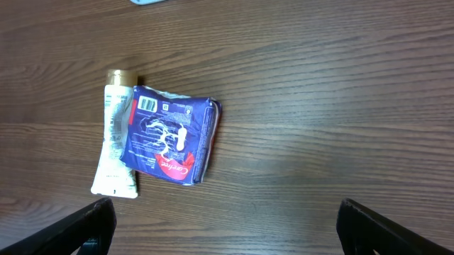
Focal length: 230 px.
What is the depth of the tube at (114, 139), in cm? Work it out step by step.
Real span ~ 20.7 cm
Opposite edges: (114, 70), (114, 195)
Apparent span = 195 - 70 = 125 px
Distance from the camera = focal length * real span / apparent span = 230 * 20.7 / 125 = 38.1 cm
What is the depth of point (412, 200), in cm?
28.6
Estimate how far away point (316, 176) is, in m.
0.320
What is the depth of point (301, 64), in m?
0.330
